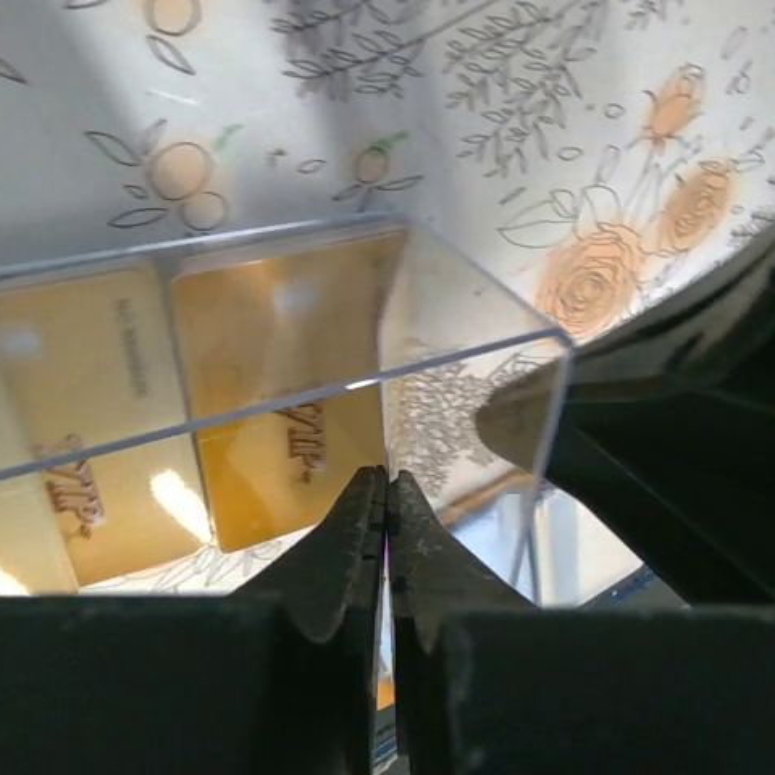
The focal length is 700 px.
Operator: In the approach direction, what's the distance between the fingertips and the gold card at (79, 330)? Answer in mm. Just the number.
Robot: 20
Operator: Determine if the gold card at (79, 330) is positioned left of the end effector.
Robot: Yes.
